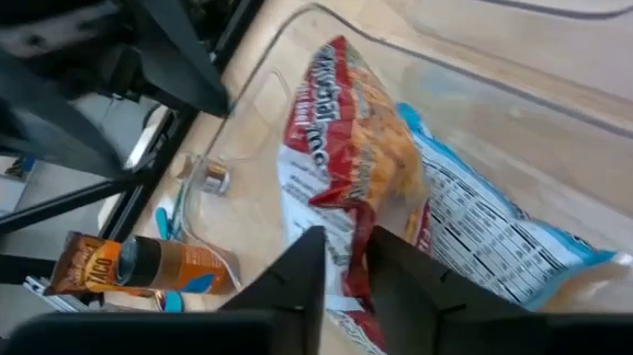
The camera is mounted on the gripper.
[request] How far into the scene is the sauce bottle at 134,266, counting from the camera? Roughly is fine. Write numbers in words.
[reply] Two hundred ninety-four millimetres.
[request] Looking at this photo, what's the depth of the spot at pixel 535,183? Roughly is fine. Write numbers in words.
[reply] Two hundred two millimetres.
[request] Kindly provide the distance between the spot at pixel 434,111 and the sauce bottle at 134,266. Roughly is fine. Write numbers in words.
[reply] Two hundred seventy-two millimetres.
